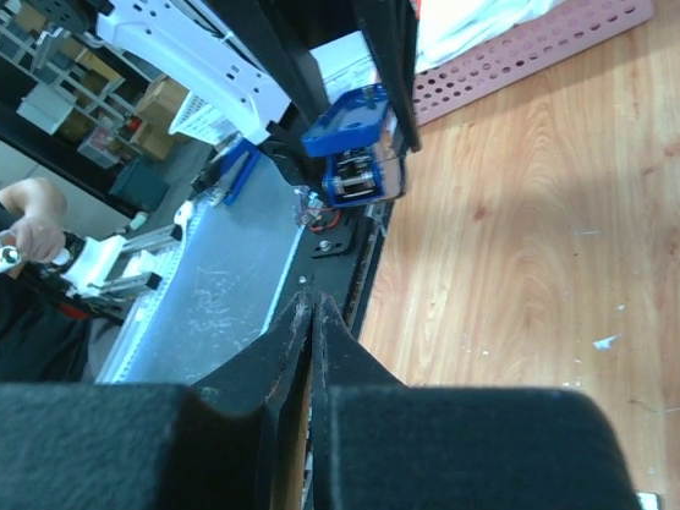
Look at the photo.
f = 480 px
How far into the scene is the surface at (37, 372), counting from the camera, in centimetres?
The camera is 100.1 cm from the surface at (37, 372).
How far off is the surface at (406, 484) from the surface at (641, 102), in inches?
Best guess: 18.7 in.
